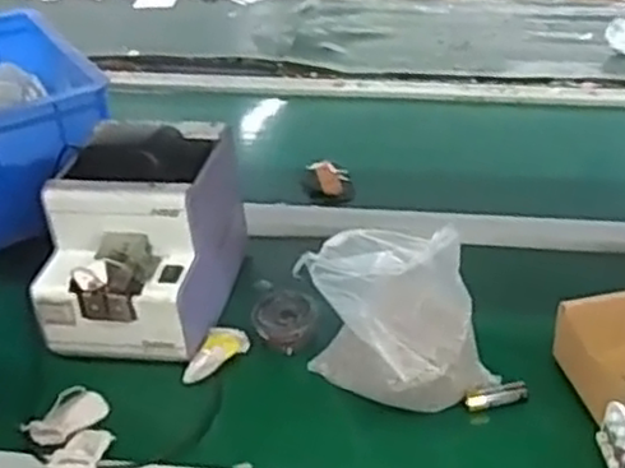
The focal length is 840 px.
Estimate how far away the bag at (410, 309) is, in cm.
61.2
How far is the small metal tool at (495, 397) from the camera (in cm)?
64.9
